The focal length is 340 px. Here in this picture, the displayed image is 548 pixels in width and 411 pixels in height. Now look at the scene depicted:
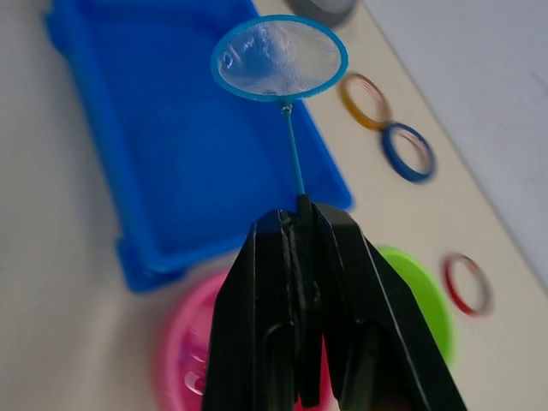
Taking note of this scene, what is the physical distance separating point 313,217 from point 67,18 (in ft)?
0.90

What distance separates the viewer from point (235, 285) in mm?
64

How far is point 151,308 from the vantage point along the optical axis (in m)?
0.24

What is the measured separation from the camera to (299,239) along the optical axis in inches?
3.07

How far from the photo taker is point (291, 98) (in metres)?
0.17

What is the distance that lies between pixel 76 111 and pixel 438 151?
0.51 metres

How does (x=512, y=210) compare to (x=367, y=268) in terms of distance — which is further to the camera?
(x=512, y=210)

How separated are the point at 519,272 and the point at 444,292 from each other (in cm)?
19.9

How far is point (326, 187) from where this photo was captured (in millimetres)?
308

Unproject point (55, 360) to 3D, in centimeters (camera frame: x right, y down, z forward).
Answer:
(-13.5, 9.7, 20.4)

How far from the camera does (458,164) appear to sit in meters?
0.55

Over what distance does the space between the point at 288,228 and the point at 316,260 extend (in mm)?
11

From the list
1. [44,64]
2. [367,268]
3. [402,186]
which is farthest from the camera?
[402,186]

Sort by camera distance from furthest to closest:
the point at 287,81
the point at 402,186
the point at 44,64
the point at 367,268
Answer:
1. the point at 402,186
2. the point at 44,64
3. the point at 287,81
4. the point at 367,268

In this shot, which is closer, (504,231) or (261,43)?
(261,43)

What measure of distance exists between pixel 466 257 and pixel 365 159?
0.654 ft

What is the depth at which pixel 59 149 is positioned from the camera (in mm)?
250

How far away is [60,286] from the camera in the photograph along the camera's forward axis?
21.9cm

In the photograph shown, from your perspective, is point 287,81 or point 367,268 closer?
point 367,268

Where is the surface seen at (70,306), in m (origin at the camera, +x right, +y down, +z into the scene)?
(-0.134, 0.068, 0.218)

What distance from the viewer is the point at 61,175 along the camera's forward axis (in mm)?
244

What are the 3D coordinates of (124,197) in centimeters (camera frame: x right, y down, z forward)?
(-9.9, -0.4, 22.0)

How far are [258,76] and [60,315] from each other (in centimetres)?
19.4
